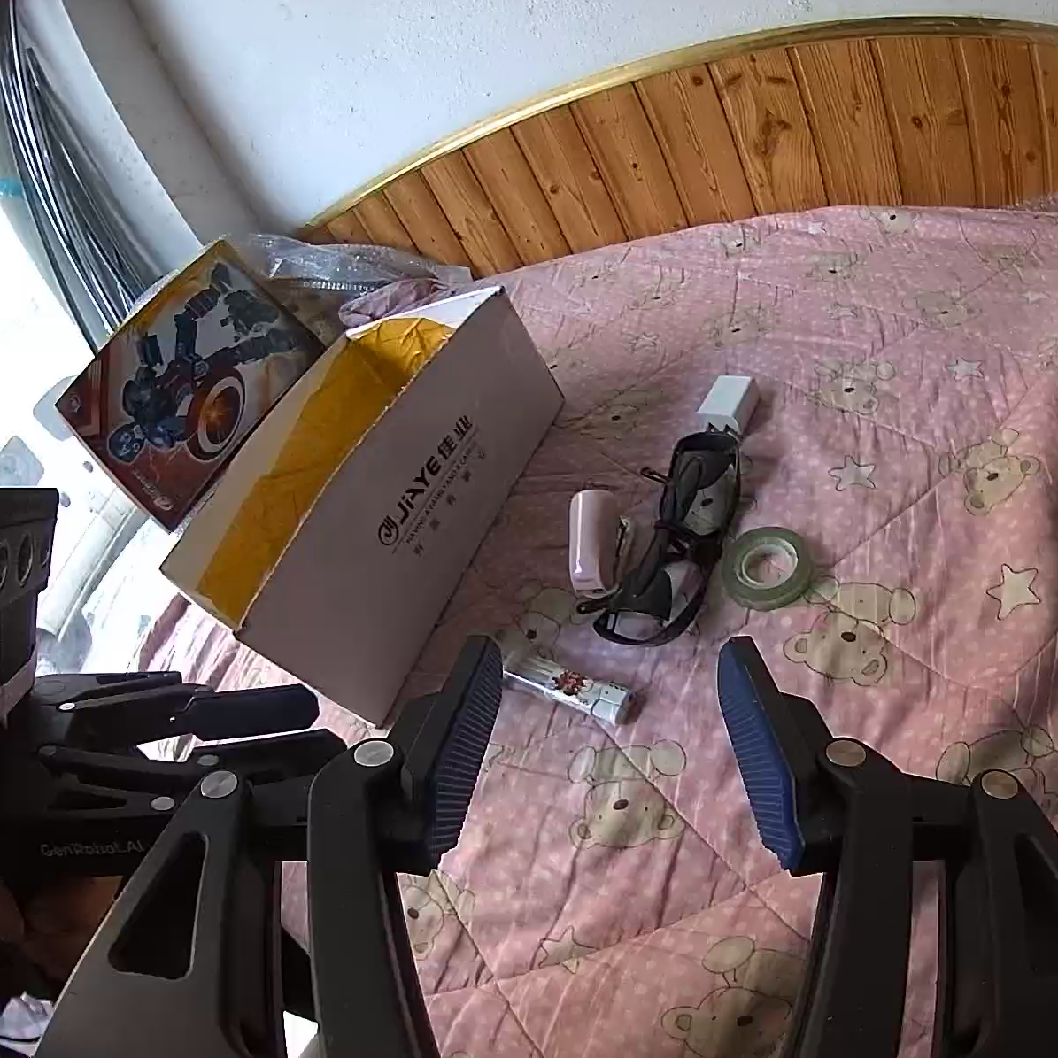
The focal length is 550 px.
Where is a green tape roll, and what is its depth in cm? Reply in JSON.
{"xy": [768, 568], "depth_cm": 28.3}
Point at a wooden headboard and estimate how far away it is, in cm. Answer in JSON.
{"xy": [920, 112], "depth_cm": 39.2}
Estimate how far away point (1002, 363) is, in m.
0.303
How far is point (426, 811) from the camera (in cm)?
6.7
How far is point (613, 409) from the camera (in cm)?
43.0
